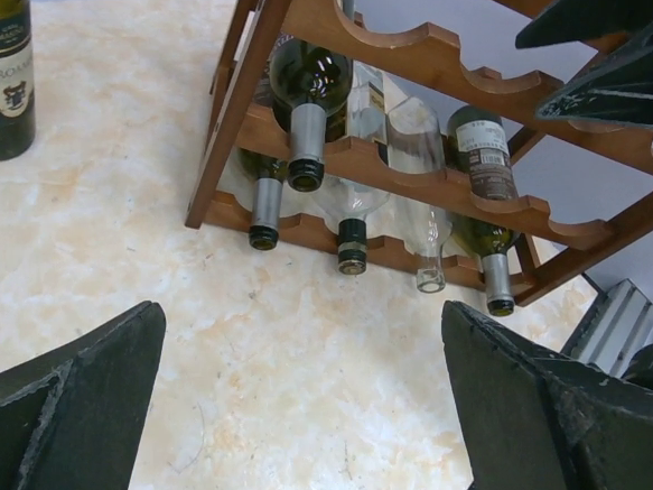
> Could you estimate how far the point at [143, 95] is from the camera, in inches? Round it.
21 in
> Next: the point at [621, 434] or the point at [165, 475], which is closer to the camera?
The point at [621, 434]
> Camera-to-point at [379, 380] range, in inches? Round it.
19 in
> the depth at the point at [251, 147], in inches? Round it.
16 in
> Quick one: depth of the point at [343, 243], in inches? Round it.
20 in
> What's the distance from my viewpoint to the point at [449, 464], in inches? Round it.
18 in
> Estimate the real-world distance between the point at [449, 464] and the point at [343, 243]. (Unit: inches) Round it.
9 in
